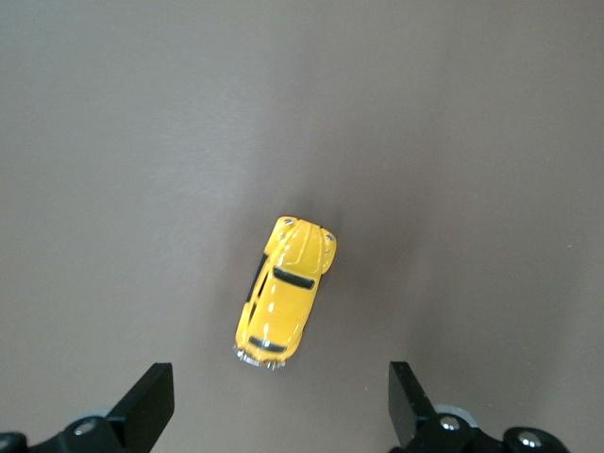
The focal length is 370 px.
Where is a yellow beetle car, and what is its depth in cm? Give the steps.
Position in the image: (298, 255)
Edges: (254, 364), (311, 222)
Apparent size = √((311 - 254)² + (364 - 222)²) = 153 px
Physical size ≈ 11.1 cm
Depth = focal length · physical size / apparent size = 370 · 11.1 / 153 = 26.8 cm
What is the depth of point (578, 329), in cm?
29.9
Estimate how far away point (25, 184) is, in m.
0.25
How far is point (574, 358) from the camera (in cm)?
30.1
